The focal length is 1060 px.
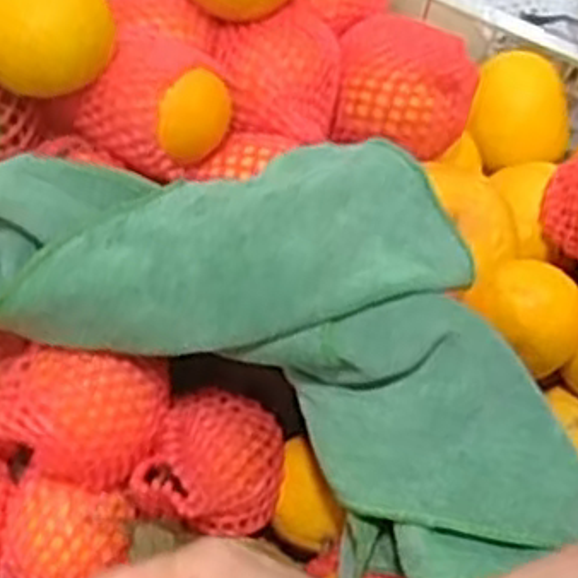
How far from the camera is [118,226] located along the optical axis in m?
0.478

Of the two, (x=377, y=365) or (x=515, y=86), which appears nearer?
(x=377, y=365)

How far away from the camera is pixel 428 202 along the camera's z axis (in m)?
0.476

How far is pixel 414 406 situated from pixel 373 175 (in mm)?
104

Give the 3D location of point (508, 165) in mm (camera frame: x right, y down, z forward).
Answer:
(141, -79, 685)

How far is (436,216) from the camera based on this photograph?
476mm

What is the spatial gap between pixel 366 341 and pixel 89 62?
0.185m

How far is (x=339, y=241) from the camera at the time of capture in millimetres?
461

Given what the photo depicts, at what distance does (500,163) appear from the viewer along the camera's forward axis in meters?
0.688

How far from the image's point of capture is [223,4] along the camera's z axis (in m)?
0.576

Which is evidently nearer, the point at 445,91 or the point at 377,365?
the point at 377,365

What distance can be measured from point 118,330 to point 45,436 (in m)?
0.059

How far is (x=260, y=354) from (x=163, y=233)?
6.9 cm

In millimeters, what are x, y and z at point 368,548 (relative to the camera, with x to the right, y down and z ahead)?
(36, 117, 475)

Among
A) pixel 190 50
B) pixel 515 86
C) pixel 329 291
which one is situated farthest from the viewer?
pixel 515 86

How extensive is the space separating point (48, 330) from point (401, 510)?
0.175 metres

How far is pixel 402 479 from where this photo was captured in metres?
0.467

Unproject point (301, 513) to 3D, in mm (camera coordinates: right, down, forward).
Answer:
(6, 113, 529)

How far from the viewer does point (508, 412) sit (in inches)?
18.87

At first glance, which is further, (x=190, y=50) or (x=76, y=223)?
(x=190, y=50)

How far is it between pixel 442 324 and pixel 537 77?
12.10 inches

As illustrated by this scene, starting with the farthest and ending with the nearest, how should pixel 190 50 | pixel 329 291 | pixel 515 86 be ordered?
pixel 515 86 > pixel 190 50 > pixel 329 291

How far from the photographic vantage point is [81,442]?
472mm
